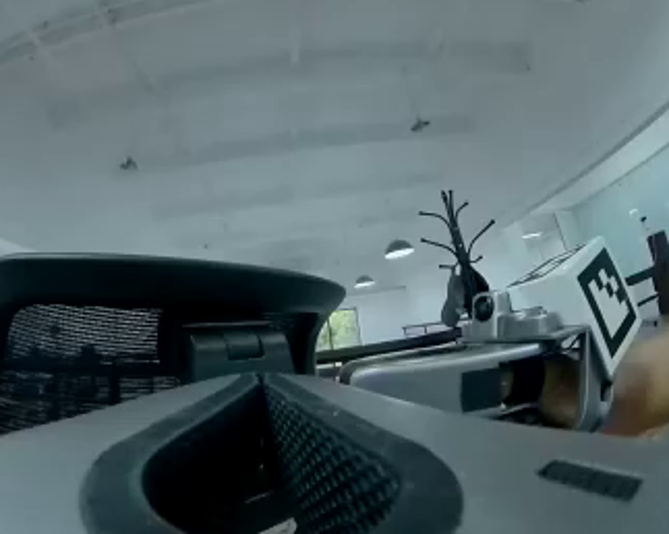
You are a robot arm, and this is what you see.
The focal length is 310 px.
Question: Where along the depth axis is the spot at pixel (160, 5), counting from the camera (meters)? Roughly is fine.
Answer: 2.1 meters

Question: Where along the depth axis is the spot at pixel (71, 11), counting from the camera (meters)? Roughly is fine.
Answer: 1.7 meters

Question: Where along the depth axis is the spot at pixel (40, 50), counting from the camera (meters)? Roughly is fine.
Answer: 1.9 meters

